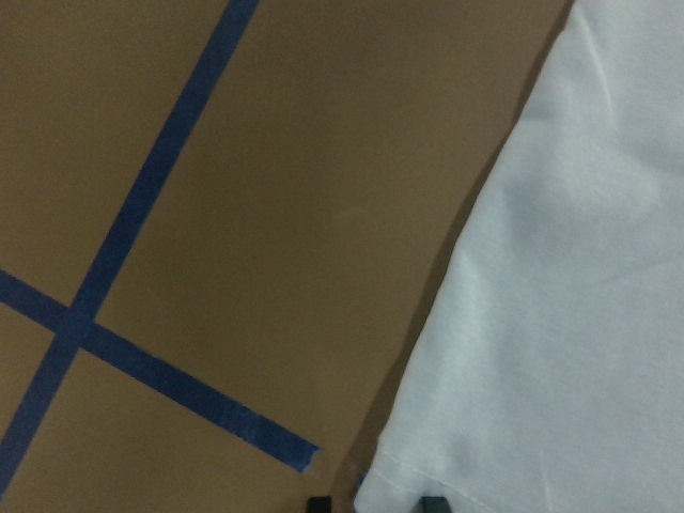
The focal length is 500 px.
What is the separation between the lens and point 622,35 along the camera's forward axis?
161 millimetres

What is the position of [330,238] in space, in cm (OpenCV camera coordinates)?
(-0.4, -0.7, 16.6)

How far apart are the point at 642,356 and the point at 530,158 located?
0.233ft

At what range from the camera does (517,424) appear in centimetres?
15.7

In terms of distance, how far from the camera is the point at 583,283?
157 millimetres

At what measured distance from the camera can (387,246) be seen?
6.46 inches

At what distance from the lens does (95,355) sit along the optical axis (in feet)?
0.56

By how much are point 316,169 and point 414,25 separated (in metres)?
0.06

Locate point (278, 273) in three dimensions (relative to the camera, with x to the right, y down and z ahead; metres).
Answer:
(-0.022, 0.005, 0.167)

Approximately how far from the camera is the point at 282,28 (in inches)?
6.80

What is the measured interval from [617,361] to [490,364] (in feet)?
0.13

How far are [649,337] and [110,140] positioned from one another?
19.1 centimetres

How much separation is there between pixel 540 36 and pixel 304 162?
88 millimetres

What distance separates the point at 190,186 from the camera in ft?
0.56

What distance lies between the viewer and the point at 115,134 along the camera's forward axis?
0.18 metres

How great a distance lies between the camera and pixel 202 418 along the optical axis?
0.17m

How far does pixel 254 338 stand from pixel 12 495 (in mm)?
102

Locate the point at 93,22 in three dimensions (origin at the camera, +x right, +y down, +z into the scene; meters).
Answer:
(-0.090, -0.086, 0.180)
